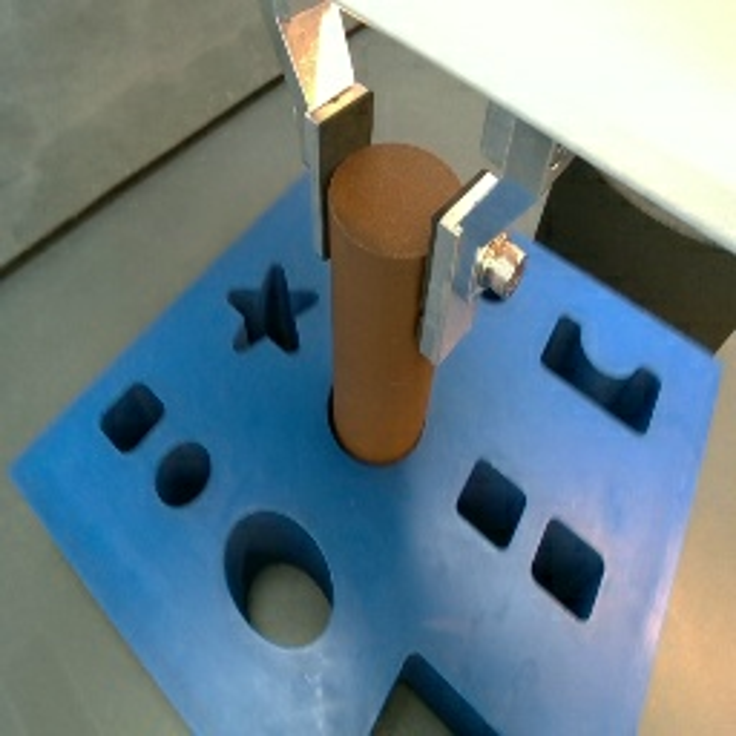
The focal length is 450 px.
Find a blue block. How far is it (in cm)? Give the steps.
Position in the image: (516, 570)
Edges: (67, 412), (673, 560)
Span in the image = √((673 − 67)² + (560 − 412)²) = 624 px
True span ≈ 25.3 cm
Distance from the camera = focal length × true span ÷ span in the image = 450 × 25.3 ÷ 624 = 18.2 cm
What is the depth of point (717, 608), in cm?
21.2
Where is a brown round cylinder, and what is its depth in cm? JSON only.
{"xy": [383, 199], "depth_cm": 13.2}
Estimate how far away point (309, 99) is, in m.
0.13
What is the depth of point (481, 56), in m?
0.08
